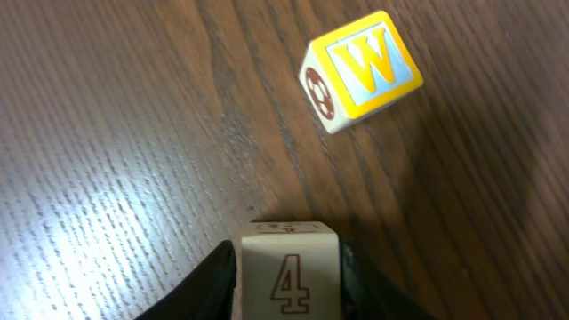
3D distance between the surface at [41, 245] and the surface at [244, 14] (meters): 0.126
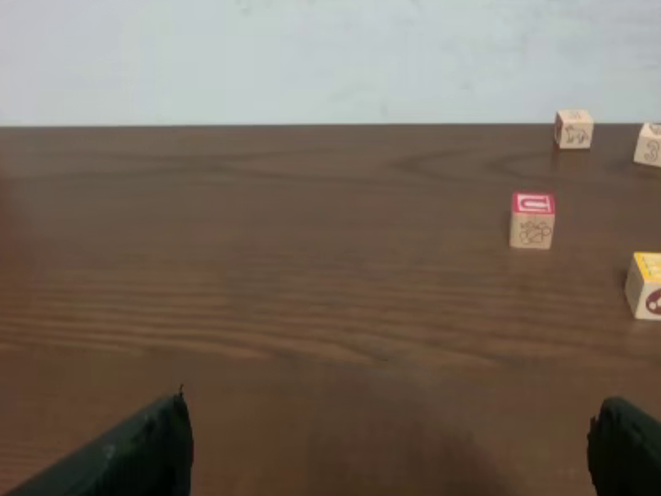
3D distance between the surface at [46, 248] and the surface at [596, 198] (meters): 0.453
